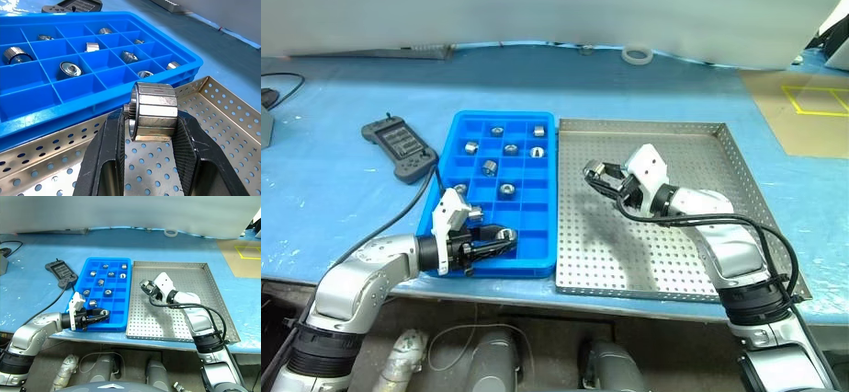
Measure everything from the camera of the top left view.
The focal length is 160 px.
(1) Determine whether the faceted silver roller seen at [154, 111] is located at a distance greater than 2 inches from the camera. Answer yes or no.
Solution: Yes
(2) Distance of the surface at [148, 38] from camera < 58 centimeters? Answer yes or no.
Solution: Yes
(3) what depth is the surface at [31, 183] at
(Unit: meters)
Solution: 0.147 meters.
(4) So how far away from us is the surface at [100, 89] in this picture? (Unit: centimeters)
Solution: About 21.7 centimeters.
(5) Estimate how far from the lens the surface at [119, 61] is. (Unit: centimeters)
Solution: It's roughly 26.5 centimeters from the lens.
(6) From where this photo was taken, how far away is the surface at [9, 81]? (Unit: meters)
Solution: About 0.205 meters.
